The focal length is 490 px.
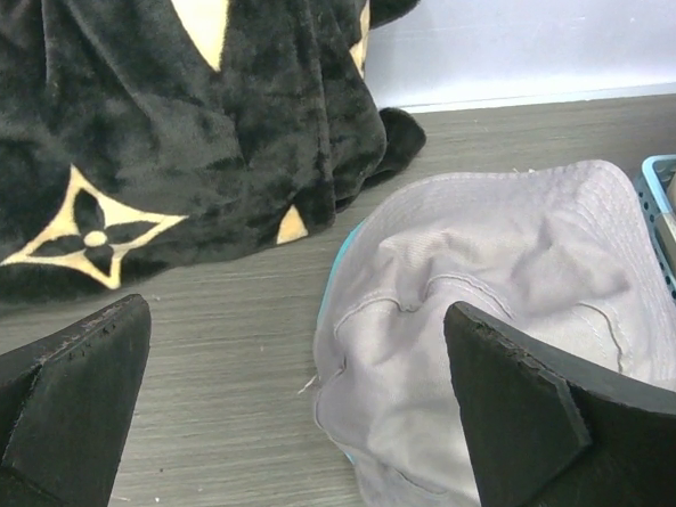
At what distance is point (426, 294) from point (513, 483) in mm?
142

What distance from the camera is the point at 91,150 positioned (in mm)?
338

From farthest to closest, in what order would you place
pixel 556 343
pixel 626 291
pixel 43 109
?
1. pixel 43 109
2. pixel 626 291
3. pixel 556 343

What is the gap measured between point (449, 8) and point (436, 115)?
0.127 m

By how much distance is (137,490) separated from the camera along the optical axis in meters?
0.406

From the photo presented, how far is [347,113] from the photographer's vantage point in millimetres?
436

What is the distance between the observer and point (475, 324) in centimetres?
12.5

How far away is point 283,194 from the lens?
457 millimetres

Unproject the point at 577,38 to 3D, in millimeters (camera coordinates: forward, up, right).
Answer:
(598, 255, 282)

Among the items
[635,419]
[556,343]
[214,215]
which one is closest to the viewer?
[635,419]

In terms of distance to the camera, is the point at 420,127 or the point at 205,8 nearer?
the point at 205,8

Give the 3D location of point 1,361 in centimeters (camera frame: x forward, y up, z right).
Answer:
(9.0, -2.1, -6.5)

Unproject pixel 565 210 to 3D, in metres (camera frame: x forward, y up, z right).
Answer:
(0.259, 0.022, 0.115)

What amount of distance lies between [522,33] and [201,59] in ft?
1.368

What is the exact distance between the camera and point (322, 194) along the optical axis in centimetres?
47.7

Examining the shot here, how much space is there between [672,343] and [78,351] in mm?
267

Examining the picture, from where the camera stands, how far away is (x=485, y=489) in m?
0.119

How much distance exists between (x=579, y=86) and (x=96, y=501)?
713 millimetres

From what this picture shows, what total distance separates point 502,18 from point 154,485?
0.592 metres

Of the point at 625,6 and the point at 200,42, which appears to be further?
the point at 625,6

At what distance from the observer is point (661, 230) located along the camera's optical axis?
1.525 feet

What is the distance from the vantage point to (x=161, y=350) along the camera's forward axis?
467 millimetres

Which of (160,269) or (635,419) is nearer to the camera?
(635,419)
